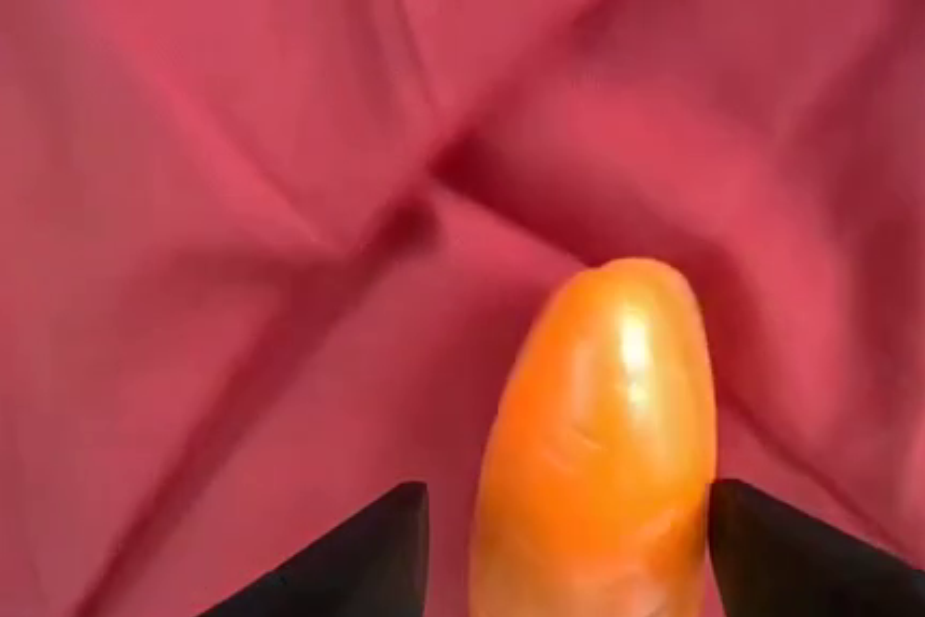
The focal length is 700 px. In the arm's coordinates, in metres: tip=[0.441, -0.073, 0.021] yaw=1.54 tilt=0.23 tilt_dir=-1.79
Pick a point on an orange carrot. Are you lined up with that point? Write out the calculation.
Orange carrot: pixel (596, 486)
Going straight down, the gripper lands at: (578, 507)
Gap right in the image ≈ 0.004 m
Gap up in the image ≈ 0.008 m
Image right, in the arm's axes = (cos(yaw), sin(yaw)) = (cos(1.54), sin(1.54)) = (0.031, 1.000)
Image up, in the arm's axes = (-sin(yaw), cos(yaw)) = (-1.000, 0.031)
Move = gap right × image right + gap up × image up = 0.004 × (0.031, 1.000) + 0.008 × (-1.000, 0.031) = (-0.008, 0.004) m
New position = tip + move = (0.441, -0.073) + (-0.008, 0.004) = (0.433, -0.069) m
Length of the move = √((-0.008)² + 0.004²) = 0.009 m
Lined up (within 0.02 m)? 0.009 < 0.02, so yes
